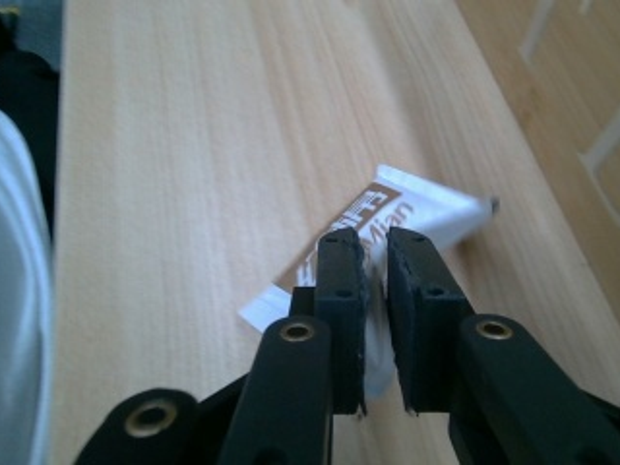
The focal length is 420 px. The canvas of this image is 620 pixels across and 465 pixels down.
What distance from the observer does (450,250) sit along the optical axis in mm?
126

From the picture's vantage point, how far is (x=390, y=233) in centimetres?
9.5

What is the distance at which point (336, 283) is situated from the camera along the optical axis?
0.078 metres

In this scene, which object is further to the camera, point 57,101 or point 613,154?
point 57,101

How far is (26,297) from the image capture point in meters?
0.186

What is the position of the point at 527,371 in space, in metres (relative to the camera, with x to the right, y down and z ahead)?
(0.029, 0.019, 0.055)

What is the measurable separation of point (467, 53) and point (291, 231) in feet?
0.325

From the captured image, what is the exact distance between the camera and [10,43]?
368 mm

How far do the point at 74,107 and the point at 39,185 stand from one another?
7.7 cm

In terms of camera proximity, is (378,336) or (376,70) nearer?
(378,336)

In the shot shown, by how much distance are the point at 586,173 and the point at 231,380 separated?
114 millimetres

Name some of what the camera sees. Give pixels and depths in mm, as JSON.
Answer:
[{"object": "sachet", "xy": [382, 227], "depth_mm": 103}]

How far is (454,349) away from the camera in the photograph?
7.0 cm

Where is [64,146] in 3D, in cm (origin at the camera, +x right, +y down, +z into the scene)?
(-9.2, -3.3, 16.4)

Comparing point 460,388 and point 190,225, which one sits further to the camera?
point 190,225

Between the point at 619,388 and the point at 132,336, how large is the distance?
135mm

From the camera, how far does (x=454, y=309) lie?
0.070 m

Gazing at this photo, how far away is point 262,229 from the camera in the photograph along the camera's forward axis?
138mm
